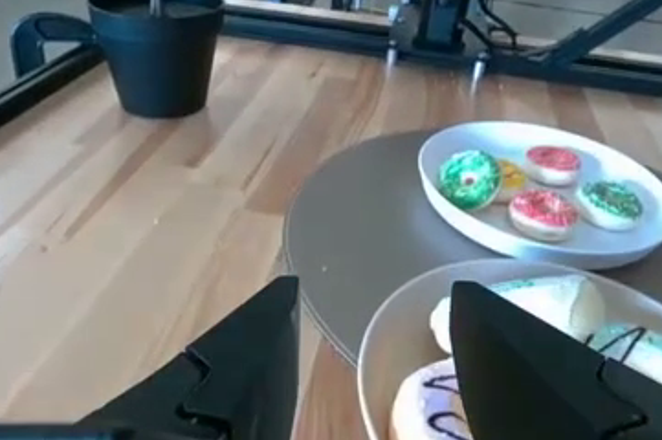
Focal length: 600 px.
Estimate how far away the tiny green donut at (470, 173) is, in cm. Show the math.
True size ≈ 4.5 cm
Opposite edges: (439, 180), (499, 180)
Size in the image = 499 - 439 = 60 px
Depth = focal length · true size / size in the image = 600 · 4.5 / 60 = 45.0 cm
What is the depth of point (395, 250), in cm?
41.0
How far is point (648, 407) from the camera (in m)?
0.063
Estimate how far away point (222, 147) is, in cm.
51.5
